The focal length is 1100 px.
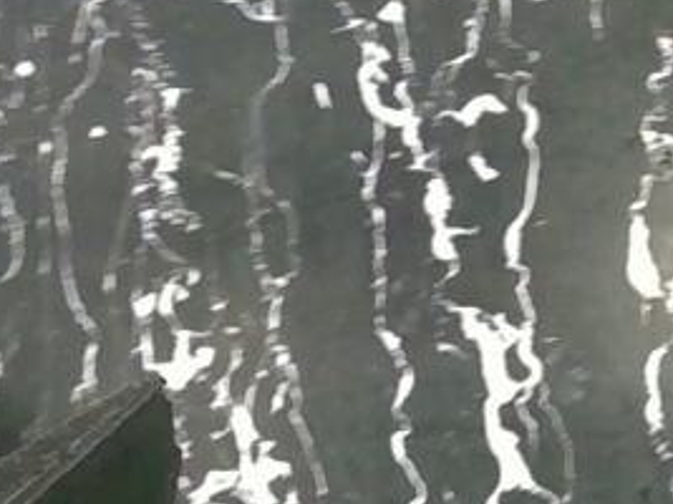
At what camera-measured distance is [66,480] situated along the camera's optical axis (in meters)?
0.110

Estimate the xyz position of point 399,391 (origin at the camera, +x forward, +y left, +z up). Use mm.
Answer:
(382, -23, -49)

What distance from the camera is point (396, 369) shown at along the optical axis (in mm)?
383

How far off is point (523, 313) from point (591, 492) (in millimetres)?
63

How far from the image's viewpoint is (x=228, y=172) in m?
0.422

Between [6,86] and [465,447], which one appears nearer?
[465,447]

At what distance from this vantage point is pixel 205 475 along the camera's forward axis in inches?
16.43

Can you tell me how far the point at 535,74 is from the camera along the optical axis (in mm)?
367

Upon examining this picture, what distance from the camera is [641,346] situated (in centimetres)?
34.4

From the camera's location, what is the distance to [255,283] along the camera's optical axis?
412 millimetres

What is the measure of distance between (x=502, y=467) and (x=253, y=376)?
0.333ft

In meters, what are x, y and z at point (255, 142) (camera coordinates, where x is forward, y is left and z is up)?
(0.417, 0.029, 0.041)

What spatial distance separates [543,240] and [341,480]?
4.40 inches

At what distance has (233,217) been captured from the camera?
419 millimetres

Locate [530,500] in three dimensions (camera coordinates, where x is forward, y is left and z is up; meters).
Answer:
(0.357, -0.065, -0.082)

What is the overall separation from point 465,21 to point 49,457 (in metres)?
0.294

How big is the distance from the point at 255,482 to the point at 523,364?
113 mm

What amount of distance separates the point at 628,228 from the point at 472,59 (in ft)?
0.267

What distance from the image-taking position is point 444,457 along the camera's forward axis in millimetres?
373
